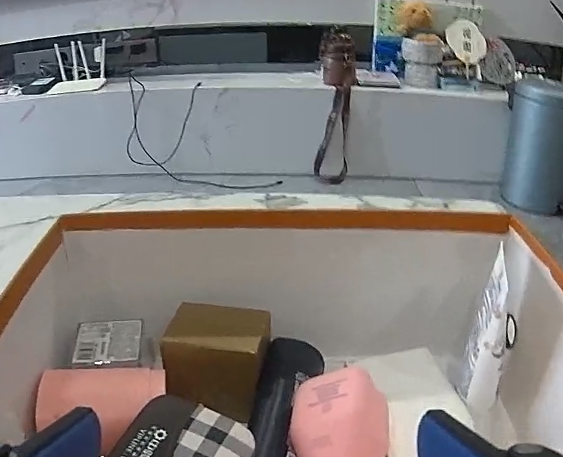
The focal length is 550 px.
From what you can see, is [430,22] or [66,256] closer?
[66,256]

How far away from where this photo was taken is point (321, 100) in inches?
70.68

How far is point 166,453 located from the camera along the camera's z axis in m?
0.235

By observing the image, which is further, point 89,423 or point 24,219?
point 24,219

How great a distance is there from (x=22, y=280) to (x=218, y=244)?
0.401ft

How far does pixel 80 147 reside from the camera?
188.6 cm

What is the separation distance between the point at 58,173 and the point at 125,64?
1.569ft

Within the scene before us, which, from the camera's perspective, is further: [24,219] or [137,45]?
[137,45]

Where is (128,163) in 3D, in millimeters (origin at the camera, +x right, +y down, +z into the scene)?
(-538, -236, 1902)

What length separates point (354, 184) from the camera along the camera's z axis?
185.1 centimetres

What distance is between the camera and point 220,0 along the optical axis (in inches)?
74.69

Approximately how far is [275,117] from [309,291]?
1.520m

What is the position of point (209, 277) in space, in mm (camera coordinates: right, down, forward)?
(-46, 32, 354)

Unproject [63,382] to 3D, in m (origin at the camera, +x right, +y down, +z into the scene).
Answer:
(-0.122, 0.084, 0.284)

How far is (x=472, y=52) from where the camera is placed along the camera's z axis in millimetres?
1840

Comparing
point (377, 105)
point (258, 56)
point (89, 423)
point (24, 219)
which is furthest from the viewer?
point (258, 56)

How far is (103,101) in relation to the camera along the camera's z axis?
1.815m

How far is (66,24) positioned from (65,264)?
6.329 feet

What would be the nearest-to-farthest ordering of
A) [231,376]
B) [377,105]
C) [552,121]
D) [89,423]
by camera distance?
[89,423] < [231,376] < [552,121] < [377,105]

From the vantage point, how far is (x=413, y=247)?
1.154ft

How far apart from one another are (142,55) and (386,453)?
197.9cm

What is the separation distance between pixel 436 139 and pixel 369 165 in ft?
0.817

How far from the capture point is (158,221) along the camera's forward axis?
1.109 feet
